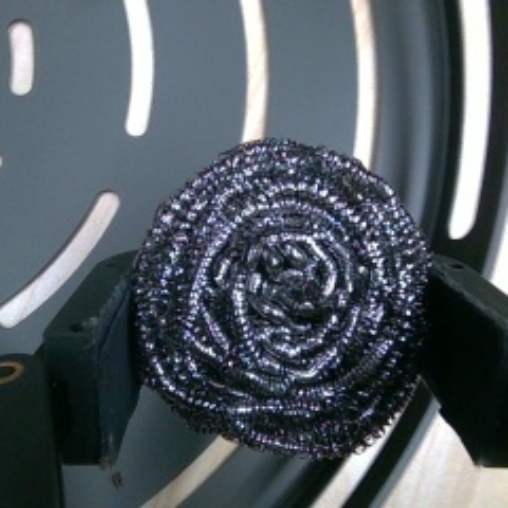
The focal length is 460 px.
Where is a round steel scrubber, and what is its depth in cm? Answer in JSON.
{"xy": [282, 263], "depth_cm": 7.9}
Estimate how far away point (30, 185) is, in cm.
15.4
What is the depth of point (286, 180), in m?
0.081
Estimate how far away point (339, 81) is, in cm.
16.6
